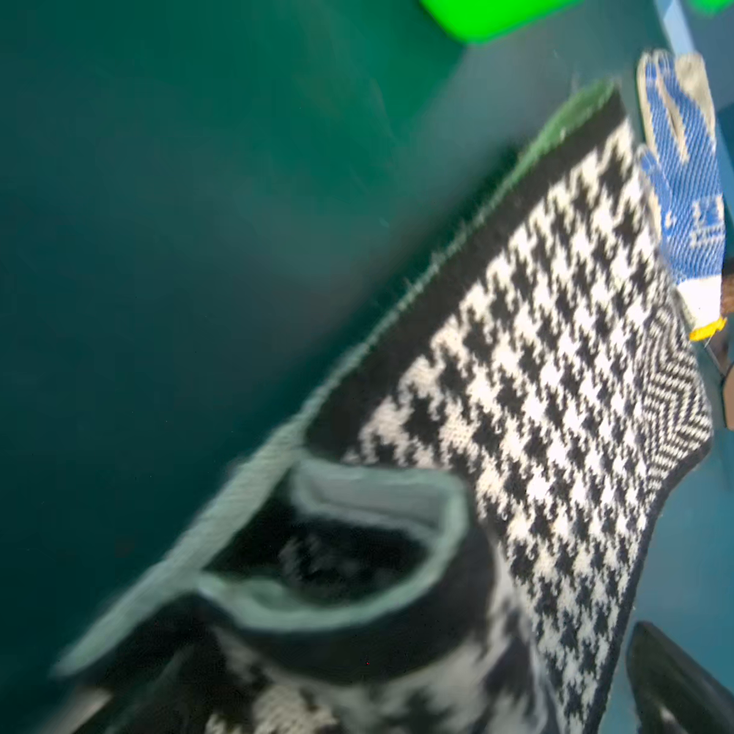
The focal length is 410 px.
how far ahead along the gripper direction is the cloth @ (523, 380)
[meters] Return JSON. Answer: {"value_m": 0.096}
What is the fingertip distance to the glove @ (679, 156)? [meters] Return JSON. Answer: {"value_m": 0.373}
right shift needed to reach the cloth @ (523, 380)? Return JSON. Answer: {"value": true}
